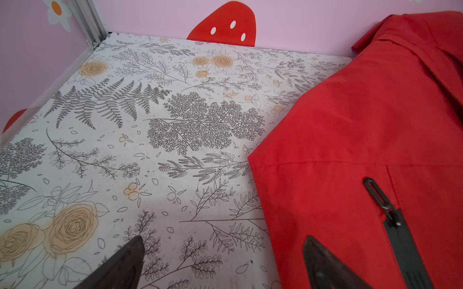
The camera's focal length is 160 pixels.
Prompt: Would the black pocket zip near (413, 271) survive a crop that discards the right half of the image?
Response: No.

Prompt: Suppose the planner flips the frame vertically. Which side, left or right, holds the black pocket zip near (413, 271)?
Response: Right.

